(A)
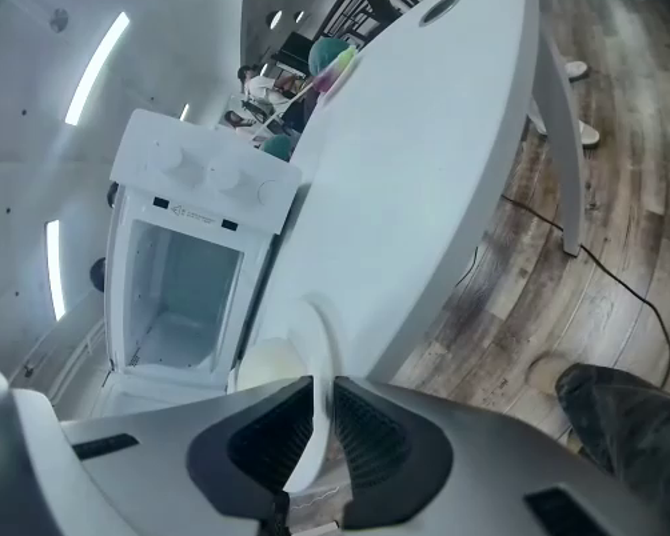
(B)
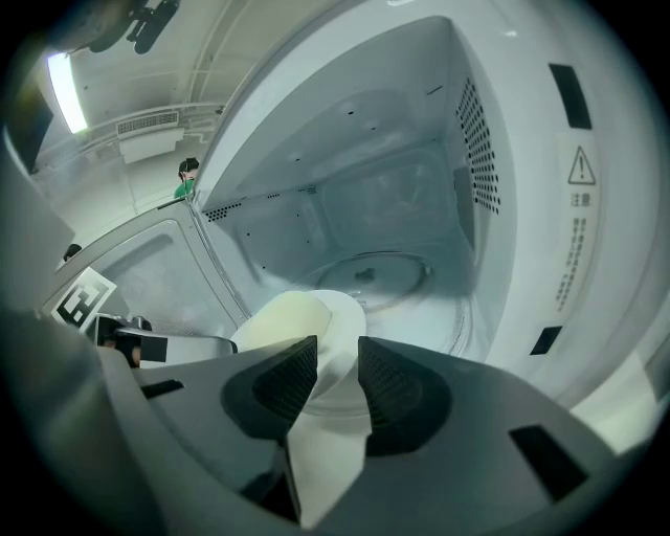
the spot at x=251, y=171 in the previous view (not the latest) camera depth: 226 mm
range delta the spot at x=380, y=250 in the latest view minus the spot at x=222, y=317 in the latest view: 117 mm
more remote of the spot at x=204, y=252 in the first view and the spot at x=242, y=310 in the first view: The spot at x=204, y=252 in the first view
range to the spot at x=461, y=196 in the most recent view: 139 mm
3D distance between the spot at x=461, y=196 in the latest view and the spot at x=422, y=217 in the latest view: 133 mm
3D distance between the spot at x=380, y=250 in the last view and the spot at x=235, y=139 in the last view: 290 mm
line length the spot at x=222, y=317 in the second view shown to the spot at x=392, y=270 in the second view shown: 266 mm
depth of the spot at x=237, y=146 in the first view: 209 mm
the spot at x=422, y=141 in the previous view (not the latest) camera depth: 110 mm
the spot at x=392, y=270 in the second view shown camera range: 224 mm
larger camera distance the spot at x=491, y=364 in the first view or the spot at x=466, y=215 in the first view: The spot at x=491, y=364 in the first view
